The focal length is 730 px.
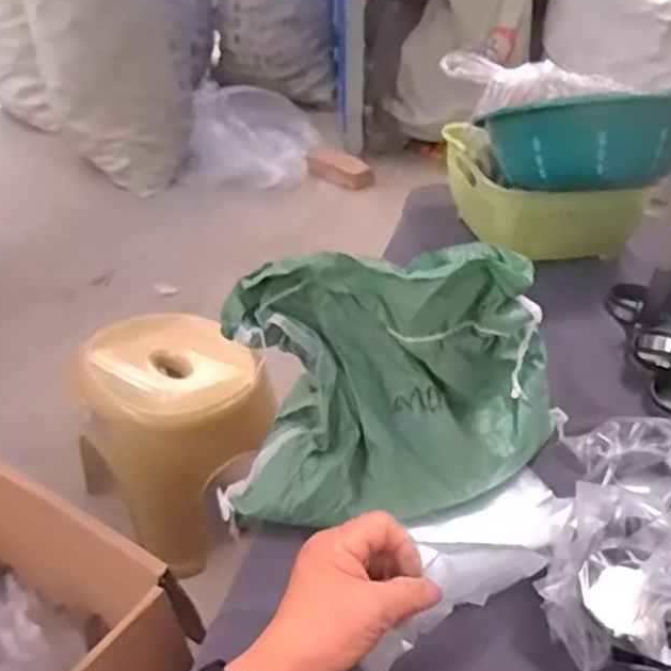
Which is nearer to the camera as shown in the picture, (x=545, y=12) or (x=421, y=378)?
(x=421, y=378)

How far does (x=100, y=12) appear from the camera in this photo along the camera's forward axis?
2.04 m

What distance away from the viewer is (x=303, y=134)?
2497 millimetres

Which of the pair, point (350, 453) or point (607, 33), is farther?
point (607, 33)

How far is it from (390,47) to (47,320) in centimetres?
163.0

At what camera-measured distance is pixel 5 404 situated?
1596 mm

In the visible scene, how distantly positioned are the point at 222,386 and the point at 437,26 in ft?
5.39

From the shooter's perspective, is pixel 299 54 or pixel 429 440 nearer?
pixel 429 440

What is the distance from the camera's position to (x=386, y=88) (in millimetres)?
2578

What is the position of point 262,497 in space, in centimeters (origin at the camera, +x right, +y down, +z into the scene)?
(-5.5, 12.7, 56.4)

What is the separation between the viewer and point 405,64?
2.36 metres

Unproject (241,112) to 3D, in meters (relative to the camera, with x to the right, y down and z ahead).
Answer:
(-0.285, -0.690, 2.619)

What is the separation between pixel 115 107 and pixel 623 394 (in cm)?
179.5

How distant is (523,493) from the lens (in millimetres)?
601

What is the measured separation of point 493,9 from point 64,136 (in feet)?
4.11

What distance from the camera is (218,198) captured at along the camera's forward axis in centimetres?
222.1

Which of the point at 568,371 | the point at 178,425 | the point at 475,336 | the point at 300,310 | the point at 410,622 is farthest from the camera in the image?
the point at 178,425

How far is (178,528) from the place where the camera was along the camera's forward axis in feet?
3.50

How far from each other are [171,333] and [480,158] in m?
0.53

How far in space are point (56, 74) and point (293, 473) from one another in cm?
189.9

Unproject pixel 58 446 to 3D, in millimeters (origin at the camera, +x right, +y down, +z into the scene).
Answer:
(-497, 211, 1381)

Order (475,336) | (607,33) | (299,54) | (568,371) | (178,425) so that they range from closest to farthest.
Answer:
1. (475,336)
2. (568,371)
3. (178,425)
4. (607,33)
5. (299,54)

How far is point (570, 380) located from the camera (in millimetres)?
738
